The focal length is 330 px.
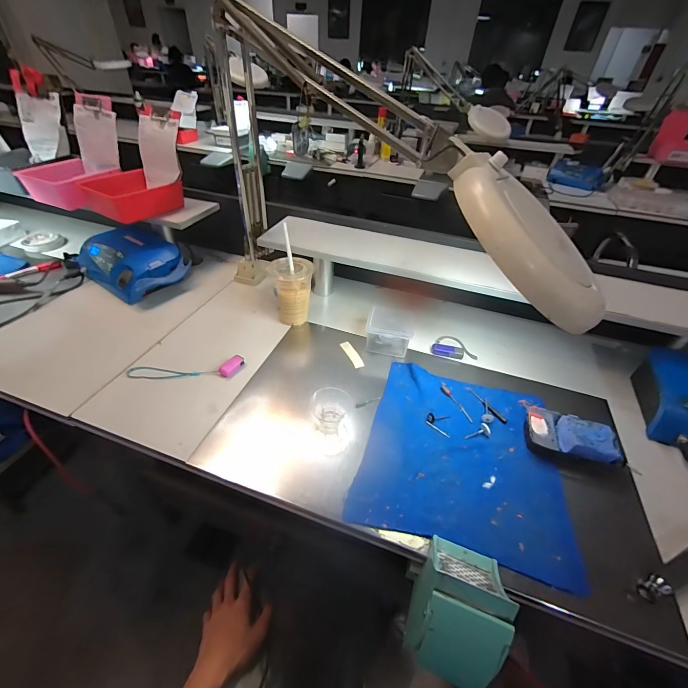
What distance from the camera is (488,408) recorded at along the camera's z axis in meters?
0.554

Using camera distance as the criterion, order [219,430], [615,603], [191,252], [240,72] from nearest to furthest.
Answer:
[615,603], [219,430], [191,252], [240,72]

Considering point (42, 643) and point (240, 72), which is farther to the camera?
point (240, 72)

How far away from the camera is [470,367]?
0.655m

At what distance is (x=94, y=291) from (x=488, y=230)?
2.665 ft

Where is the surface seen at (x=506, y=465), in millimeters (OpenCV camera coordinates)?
(236, 176, 482)

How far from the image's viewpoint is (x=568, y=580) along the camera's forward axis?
37.7 centimetres

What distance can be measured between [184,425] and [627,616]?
1.967 ft

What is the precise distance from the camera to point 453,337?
0.697m

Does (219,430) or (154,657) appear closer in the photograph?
(219,430)

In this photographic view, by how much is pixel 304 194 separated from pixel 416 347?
4.766 ft

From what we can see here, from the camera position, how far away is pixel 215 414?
521 mm

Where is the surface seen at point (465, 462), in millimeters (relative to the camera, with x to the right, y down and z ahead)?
(177, 173, 483)

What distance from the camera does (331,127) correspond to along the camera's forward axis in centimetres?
199.4

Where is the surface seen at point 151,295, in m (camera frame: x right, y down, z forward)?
(-0.431, -0.109, 0.740)

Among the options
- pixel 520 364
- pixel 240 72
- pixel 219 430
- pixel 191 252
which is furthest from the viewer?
pixel 240 72

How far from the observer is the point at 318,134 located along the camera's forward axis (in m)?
2.010

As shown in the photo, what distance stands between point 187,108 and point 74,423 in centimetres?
191.6

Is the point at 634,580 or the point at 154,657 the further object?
the point at 154,657

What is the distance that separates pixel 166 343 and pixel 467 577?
1.990 ft

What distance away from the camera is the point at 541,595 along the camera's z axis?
370 millimetres

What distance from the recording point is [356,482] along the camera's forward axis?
0.448 metres

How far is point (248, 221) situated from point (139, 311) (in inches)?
11.91
